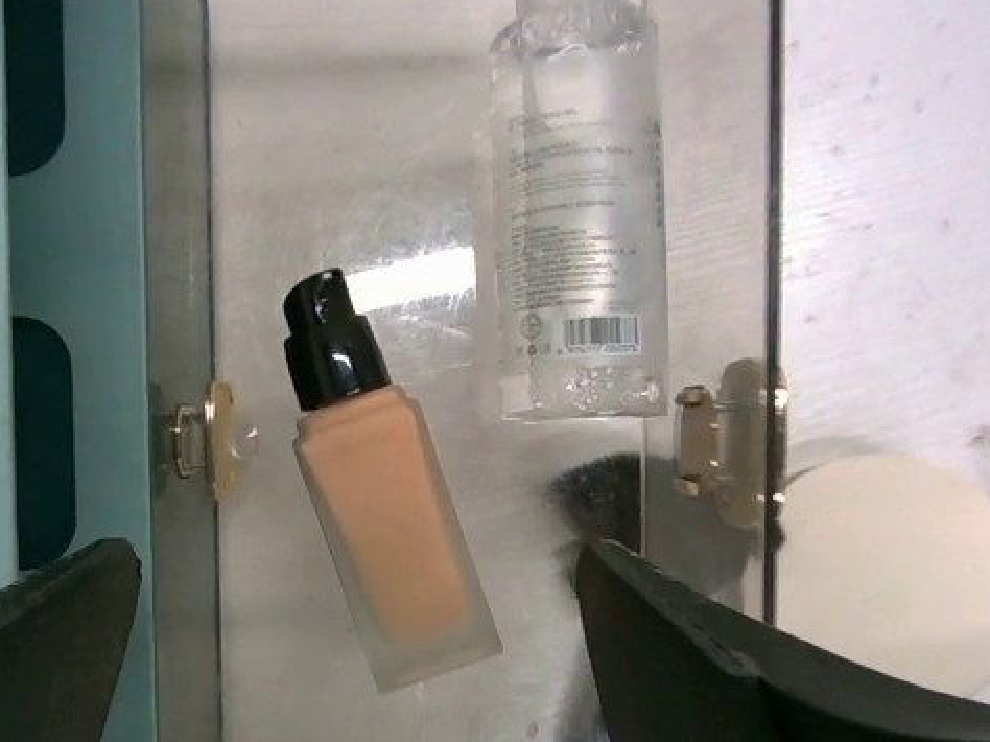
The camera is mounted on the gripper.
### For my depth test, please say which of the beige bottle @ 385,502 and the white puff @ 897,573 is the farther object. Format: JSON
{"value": "white puff"}

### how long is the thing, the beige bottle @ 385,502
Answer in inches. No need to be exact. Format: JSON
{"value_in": 4}

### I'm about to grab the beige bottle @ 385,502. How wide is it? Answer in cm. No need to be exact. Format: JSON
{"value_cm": 3}

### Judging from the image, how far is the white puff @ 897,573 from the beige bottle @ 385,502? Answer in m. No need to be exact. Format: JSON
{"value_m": 0.20}

